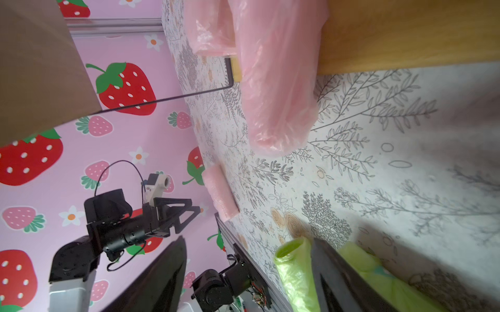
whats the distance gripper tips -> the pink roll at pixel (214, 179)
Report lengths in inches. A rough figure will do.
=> 14 inches
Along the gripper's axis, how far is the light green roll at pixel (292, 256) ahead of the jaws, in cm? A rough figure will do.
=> 6 centimeters
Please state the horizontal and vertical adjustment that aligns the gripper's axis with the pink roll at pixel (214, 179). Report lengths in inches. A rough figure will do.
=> Left: 3 inches / down: 6 inches
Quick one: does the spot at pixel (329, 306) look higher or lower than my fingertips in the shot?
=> Lower
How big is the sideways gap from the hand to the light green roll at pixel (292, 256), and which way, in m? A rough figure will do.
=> Right: 0.05 meters
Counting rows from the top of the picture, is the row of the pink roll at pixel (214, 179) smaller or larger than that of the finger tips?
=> Smaller
